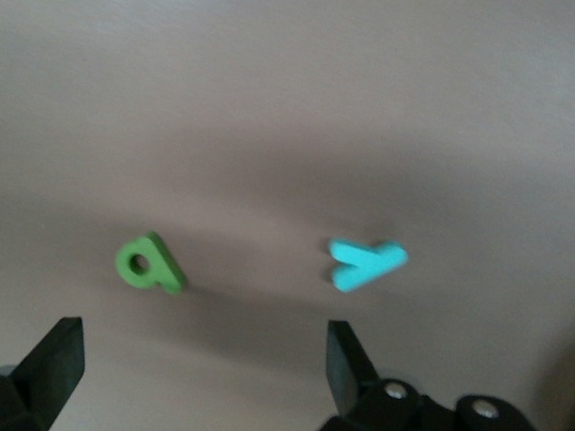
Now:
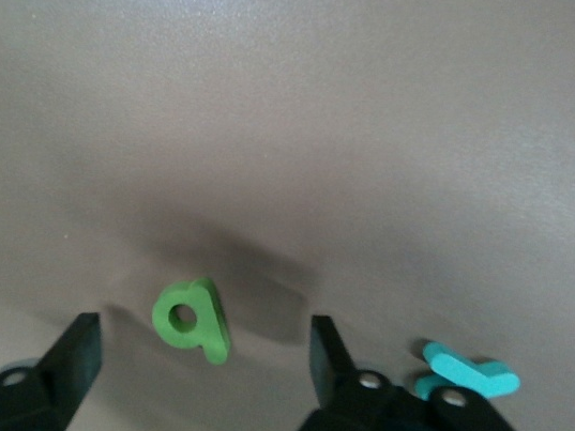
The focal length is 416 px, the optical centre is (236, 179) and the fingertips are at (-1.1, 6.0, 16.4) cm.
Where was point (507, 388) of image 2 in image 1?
[396, 260]
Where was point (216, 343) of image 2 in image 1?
[170, 279]
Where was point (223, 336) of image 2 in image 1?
[174, 272]
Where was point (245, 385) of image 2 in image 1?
[204, 306]
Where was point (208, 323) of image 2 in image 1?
[159, 265]
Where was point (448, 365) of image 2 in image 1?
[348, 253]
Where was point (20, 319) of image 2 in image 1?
[14, 282]
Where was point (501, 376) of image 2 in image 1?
[392, 253]
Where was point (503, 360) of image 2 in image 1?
[394, 240]
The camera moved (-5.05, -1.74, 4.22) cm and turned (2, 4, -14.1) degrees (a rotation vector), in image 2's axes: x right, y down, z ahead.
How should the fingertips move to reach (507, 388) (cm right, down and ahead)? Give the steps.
In image 1: (396, 260)
Lens distortion: small
Corrected for the turn = (396, 260) rotated by (-2, -4, 14.1) degrees = (339, 306)
Parallax in x = 339 - 507 = -168 px
Pixels from centre = 339 - 236 = 103 px
Depth = (focal length · move right - pixels from centre · move ahead) / parallax = (416 · (-5.05) - 103 · 4.22) / (-168) = (-2100.8 - 434.66) / (-168) = -2535.46 / (-168) = 15.1 cm
Right of the camera ≈ 10.0 cm
Down from the camera ≈ 7.7 cm
From the fingertips = (right, down, depth) - fingertips = (10.0, 7.7, 15.1) - (-1.1, 6.0, 16.4) = (11.1, 1.7, -1.3) cm
Would the fingertips close on that exact spot? no
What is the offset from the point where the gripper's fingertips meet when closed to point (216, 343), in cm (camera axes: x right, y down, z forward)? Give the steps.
In image 1: (170, 279)
Lens distortion: small
Corrected for the turn = (170, 279) rotated by (-2, -4, 14.1) degrees = (115, 273)
Parallax in x = 115 - 216 = -101 px
Pixels from centre = 115 - 236 = -121 px
Depth = (focal length · move right - pixels from centre · move ahead) / parallax = (416 · (-5.05) - (-121) · 4.22) / (-101) = (-2100.8 - (-510.62)) / (-101) = -1590.18 / (-101) = 15.7 cm
Right of the camera = (x - centre x) · depth / focal length = (216 - 236) · 15.7 / 416 = -0.8 cm
Down from the camera = (y - centre y) · depth / focal length = (343 - 179) · 15.7 / 416 = 6.2 cm
From the fingertips = (right, down, depth) - fingertips = (-0.8, 6.2, 15.7) - (-1.1, 6.0, 16.4) = (0.3, 0.2, -0.7) cm
Would the fingertips close on that exact spot? yes
